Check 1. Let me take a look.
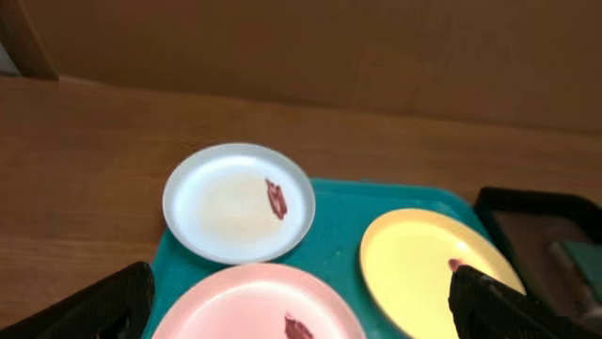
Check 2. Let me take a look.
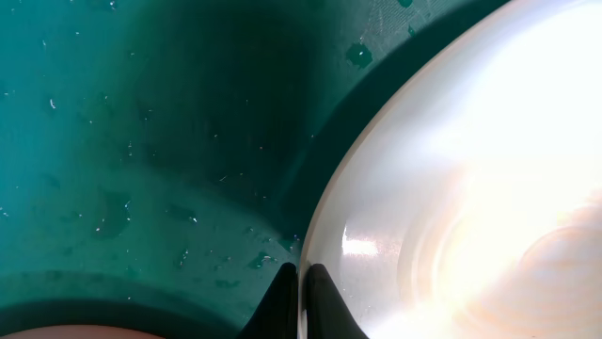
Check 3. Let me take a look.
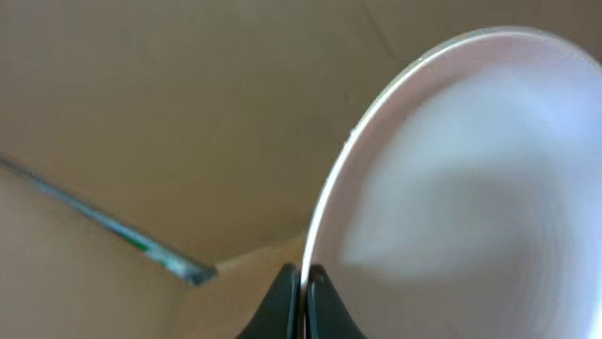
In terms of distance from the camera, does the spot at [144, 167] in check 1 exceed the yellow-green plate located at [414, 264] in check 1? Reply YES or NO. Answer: YES
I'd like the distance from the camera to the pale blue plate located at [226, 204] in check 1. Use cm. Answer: 39.1cm
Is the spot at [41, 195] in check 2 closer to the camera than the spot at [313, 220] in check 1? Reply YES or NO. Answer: YES
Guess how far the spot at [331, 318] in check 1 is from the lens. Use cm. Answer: 29.5cm
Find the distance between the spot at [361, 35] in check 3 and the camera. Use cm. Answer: 45.1cm
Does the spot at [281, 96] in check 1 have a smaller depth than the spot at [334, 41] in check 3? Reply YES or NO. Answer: NO
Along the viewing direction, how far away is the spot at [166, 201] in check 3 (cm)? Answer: 75.5cm
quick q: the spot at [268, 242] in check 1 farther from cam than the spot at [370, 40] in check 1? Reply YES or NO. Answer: NO
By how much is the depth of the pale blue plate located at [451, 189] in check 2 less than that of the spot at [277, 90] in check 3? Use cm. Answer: 41.9cm
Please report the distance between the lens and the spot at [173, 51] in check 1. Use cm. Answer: 59.4cm
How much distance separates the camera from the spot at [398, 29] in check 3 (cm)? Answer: 44.4cm
